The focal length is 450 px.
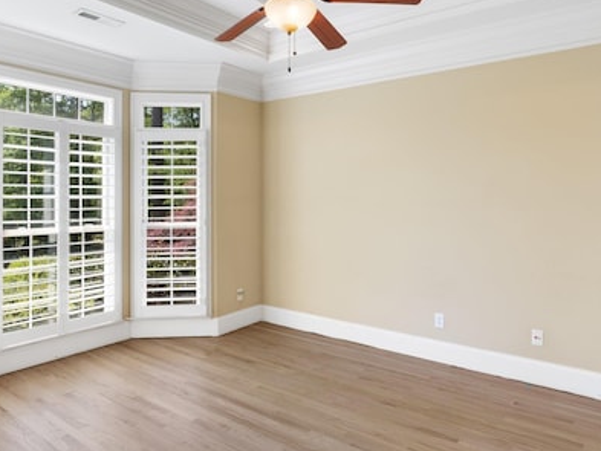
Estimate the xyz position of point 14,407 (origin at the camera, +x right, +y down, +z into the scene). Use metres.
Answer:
(-1.98, 1.25, 3.03)

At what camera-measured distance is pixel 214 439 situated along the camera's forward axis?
2761 mm

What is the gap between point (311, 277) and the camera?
16.2ft

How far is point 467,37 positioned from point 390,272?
7.08 ft

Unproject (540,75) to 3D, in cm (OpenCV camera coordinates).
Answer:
(182, -116, 356)

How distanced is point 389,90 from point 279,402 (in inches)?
114

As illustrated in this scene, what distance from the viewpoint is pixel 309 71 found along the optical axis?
182 inches

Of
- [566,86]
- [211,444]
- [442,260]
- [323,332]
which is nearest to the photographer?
[211,444]

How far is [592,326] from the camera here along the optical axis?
11.5 feet

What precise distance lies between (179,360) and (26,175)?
206 centimetres

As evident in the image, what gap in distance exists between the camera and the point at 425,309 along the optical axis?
4.21 m

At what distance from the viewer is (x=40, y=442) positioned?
2635mm

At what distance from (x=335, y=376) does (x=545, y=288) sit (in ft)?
5.75

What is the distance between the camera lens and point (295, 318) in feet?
16.5

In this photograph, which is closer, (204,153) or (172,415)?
(172,415)

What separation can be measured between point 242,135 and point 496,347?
315cm

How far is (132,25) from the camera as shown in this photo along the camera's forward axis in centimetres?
328

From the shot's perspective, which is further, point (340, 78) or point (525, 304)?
point (340, 78)

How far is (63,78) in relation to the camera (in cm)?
376

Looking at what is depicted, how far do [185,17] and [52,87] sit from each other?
1.39m

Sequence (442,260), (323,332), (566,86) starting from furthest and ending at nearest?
(323,332), (442,260), (566,86)

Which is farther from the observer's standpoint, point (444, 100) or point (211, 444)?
point (444, 100)

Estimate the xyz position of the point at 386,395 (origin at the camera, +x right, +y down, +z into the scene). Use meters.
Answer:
(0.61, 1.24, 3.47)
